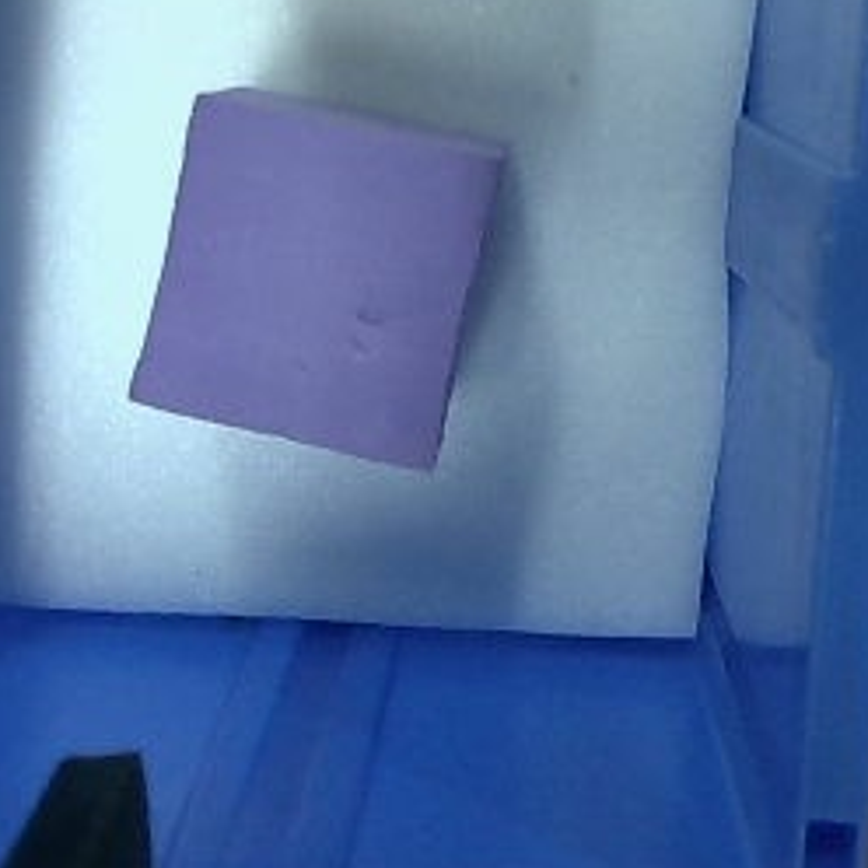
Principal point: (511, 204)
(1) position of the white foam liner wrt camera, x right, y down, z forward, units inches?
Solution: (1.1, -1.5, 13.8)
